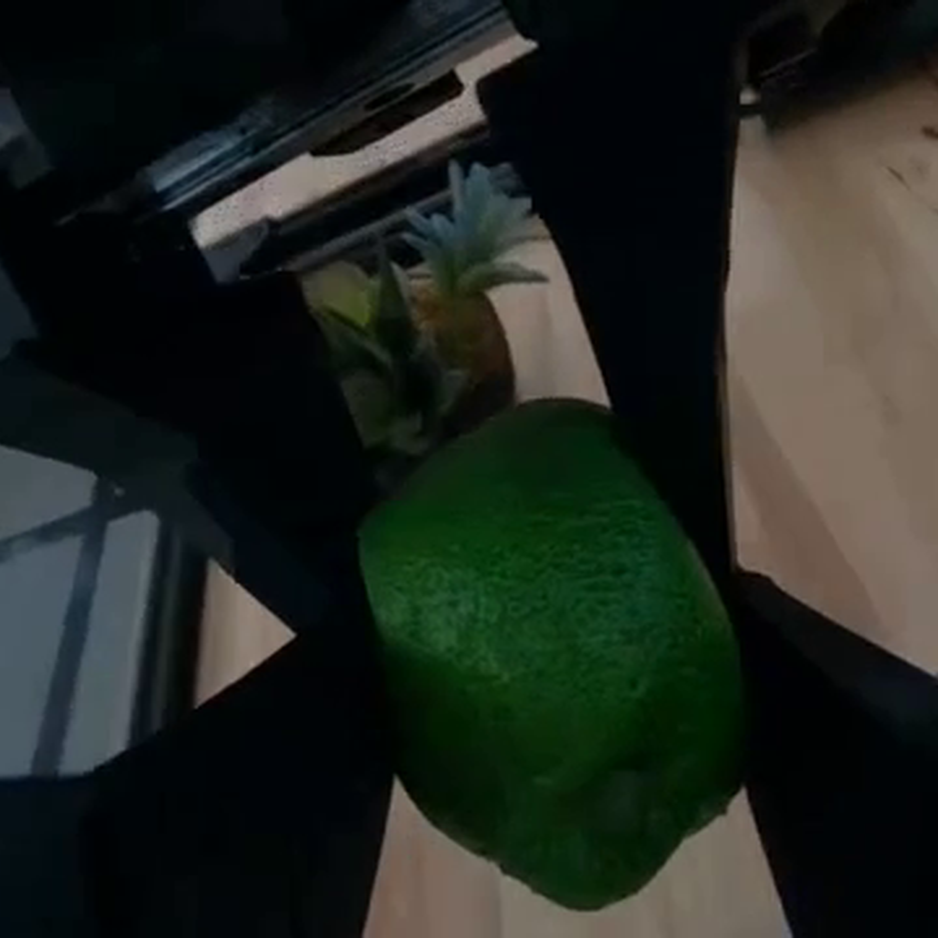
### will need to grip the fruit at pixel column 551, row 616, how wide is it
(a) 0.8 inches
(b) 2.5 inches
(c) 1.4 inches
(d) 4.5 inches
(c)

